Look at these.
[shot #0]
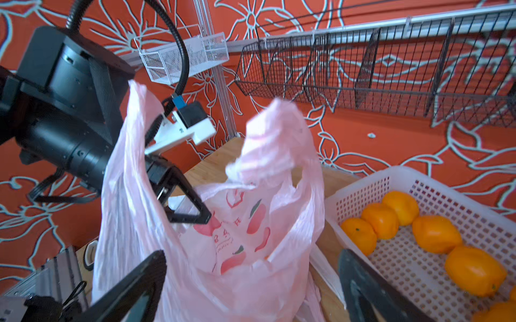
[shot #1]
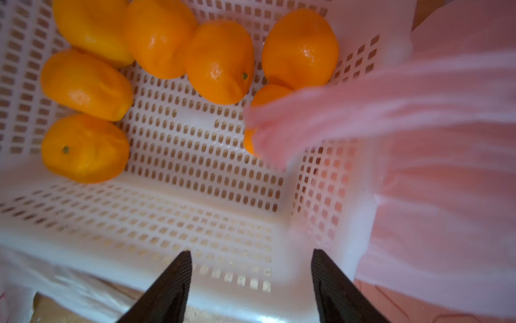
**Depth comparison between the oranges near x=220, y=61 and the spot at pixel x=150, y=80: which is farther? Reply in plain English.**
Given the oranges near x=220, y=61 and the spot at pixel x=150, y=80, the farther one from the lens is the spot at pixel x=150, y=80.

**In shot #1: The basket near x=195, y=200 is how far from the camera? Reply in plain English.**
Measured from the camera, the basket near x=195, y=200 is 22.8 cm away.

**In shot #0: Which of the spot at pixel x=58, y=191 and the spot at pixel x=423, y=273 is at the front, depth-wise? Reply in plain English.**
When the spot at pixel x=58, y=191 and the spot at pixel x=423, y=273 are compared by distance to the camera, the closer is the spot at pixel x=423, y=273.

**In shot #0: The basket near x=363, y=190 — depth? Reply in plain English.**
Measured from the camera, the basket near x=363, y=190 is 44.4 cm away.

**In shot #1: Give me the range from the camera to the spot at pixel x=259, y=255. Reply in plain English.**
The z-distance from the camera to the spot at pixel x=259, y=255 is 17.0 cm.

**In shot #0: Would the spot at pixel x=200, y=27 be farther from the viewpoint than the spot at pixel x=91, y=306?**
yes

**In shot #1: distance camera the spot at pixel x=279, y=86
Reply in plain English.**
Along the camera's viewing axis, the spot at pixel x=279, y=86 is 17.1 cm out.

